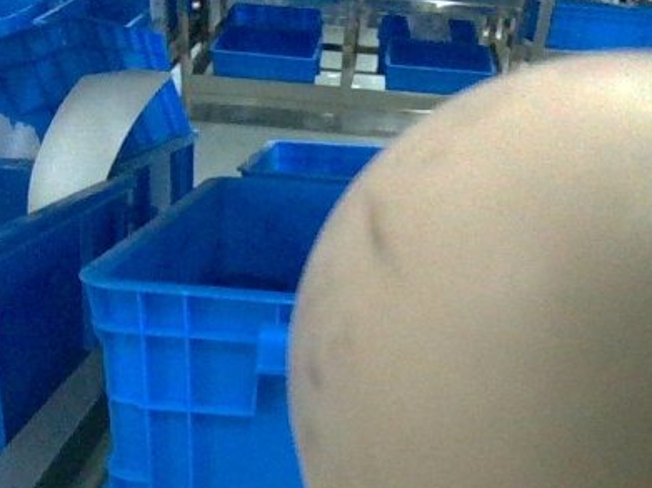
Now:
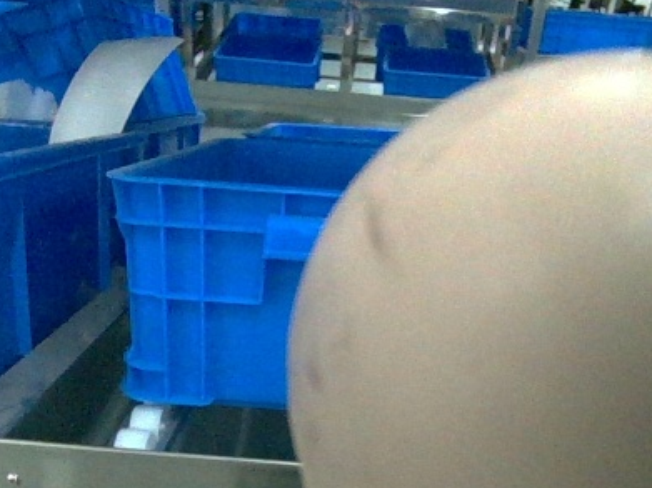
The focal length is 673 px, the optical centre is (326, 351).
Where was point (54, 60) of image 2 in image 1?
[35, 93]
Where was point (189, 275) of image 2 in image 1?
[173, 384]
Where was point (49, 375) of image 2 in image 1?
[22, 485]
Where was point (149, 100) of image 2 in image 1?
[138, 132]
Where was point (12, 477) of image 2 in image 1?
out of view
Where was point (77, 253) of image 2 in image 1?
[57, 325]
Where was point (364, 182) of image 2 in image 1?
on the gripper
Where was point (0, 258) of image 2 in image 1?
out of view
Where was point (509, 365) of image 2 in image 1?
moved
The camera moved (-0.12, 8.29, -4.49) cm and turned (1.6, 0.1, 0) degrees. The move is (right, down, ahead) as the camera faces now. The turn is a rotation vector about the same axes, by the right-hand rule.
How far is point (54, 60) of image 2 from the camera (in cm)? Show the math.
Match in image 1: (35, 93)
Lens distortion: small
Corrected for the turn = (35, 93) rotated by (-1.6, -0.1, 0) degrees = (37, 114)
Shift in y = 114 - 60 = 54 px
Pixels from centre = 114 - 351 = -237 px
Depth = (focal length · move down - pixels from centre · move ahead) / shift = (673 · 8.29 - (-237) · (-4.49)) / 54 = (5579.17 - 1064.13) / 54 = 4515.04 / 54 = 83.6 cm
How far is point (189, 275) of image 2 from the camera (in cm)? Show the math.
Match in image 1: (173, 384)
Lens distortion: small
Corrected for the turn = (173, 384) rotated by (-1.6, -0.1, 0) degrees = (171, 403)
Shift in y = 403 - 275 = 128 px
Pixels from centre = 403 - 351 = 52 px
Depth = (focal length · move down - pixels from centre · move ahead) / shift = (673 · 8.29 - 52 · (-4.49)) / 128 = (5579.17 - (-233.48)) / 128 = 5812.65 / 128 = 45.4 cm
